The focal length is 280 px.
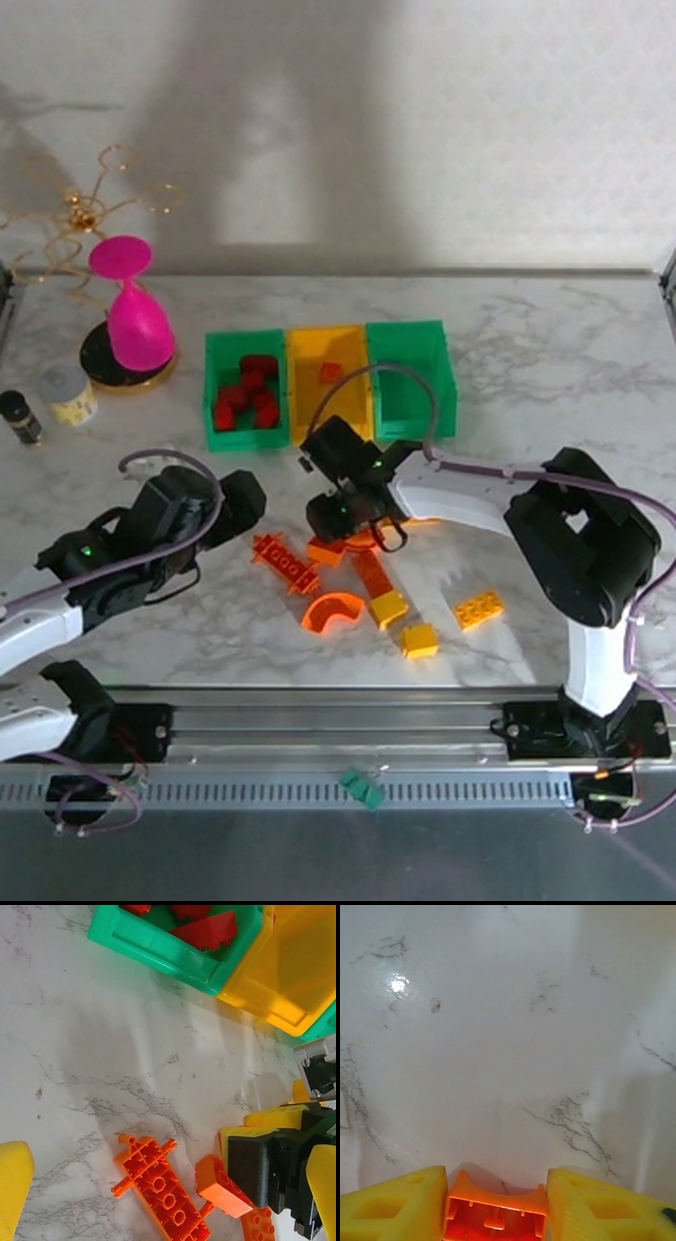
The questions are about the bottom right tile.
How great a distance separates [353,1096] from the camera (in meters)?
0.102

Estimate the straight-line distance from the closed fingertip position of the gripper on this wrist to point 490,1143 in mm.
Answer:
13

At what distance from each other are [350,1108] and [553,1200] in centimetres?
8.0

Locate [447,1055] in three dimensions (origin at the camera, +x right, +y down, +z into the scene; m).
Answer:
(-0.022, -0.006, 0.099)

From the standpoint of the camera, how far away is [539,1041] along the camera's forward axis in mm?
97

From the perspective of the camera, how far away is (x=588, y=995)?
0.095 metres

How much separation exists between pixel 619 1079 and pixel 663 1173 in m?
0.037

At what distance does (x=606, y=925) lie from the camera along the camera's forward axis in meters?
0.094

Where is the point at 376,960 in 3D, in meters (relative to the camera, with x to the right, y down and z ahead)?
(-0.048, -0.041, 0.098)

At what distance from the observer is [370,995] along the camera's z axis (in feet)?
0.325

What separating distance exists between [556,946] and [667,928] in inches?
1.44

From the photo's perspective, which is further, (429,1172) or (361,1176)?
(361,1176)

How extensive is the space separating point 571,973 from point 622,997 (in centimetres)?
1.9

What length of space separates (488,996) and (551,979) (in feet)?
0.074

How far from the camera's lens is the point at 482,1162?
101mm

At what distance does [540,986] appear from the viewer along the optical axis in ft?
0.315

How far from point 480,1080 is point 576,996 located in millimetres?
44

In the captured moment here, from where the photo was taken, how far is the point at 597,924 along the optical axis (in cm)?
9.4

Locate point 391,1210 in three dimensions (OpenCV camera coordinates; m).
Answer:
(-0.031, 0.036, 0.070)

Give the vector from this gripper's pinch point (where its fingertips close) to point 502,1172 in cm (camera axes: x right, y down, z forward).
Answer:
(0.2, 0.0, 0.8)

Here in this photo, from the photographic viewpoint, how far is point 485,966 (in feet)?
0.316

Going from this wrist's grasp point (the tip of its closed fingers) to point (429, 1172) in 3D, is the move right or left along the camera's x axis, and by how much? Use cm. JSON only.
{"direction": "left", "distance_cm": 2.1}
